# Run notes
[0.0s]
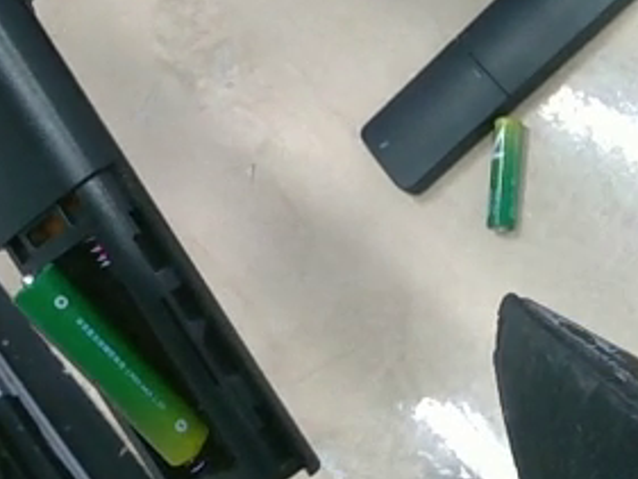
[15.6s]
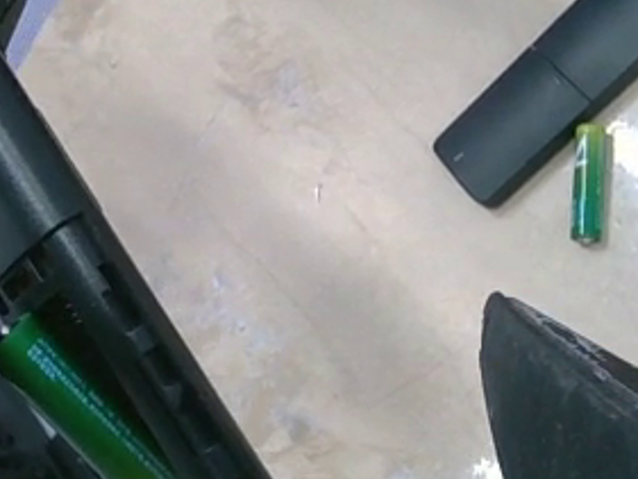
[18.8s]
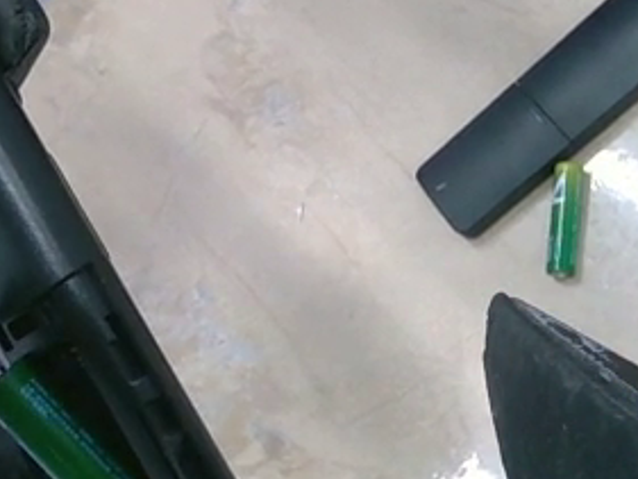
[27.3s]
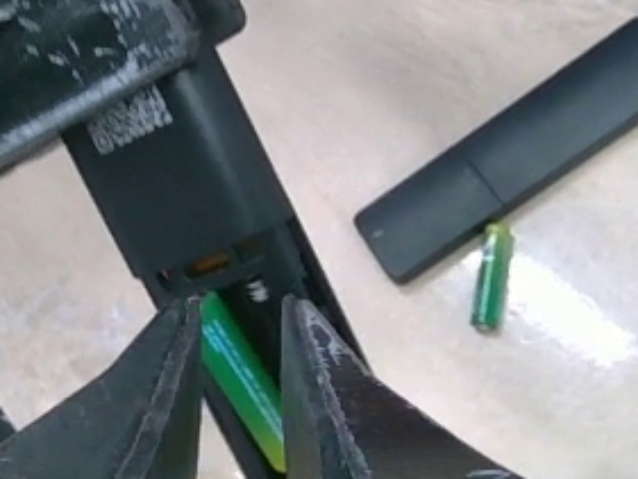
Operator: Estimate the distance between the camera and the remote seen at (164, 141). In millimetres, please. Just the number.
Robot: 170
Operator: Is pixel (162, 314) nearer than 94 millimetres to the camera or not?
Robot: No
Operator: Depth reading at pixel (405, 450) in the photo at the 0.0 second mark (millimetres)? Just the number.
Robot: 351
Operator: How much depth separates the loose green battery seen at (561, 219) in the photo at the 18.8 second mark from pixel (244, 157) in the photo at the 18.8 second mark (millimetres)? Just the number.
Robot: 109
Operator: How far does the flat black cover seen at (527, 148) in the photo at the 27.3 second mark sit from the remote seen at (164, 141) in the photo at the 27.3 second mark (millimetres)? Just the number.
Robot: 240
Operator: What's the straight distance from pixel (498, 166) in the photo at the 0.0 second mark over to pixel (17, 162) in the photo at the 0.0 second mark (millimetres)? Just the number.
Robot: 230
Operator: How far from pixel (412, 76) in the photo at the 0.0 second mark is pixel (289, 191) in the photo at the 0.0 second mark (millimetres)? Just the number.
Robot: 75
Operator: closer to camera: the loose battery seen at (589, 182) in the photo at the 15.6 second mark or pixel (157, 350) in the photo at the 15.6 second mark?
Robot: pixel (157, 350) in the photo at the 15.6 second mark
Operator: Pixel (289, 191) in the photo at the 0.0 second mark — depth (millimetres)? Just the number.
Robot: 406
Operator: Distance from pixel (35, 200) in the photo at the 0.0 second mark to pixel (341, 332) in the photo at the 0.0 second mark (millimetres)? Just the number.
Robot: 240
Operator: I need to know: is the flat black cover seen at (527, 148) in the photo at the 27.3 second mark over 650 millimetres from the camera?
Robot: No
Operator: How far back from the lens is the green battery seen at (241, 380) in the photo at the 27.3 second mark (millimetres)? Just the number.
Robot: 180
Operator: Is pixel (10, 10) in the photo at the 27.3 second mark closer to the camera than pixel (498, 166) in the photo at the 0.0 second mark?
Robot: Yes
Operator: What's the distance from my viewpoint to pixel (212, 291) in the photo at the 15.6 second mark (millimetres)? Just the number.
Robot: 437
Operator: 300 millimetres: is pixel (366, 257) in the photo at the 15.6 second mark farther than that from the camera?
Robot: Yes
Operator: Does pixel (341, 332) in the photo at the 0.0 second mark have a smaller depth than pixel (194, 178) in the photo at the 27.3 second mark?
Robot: No
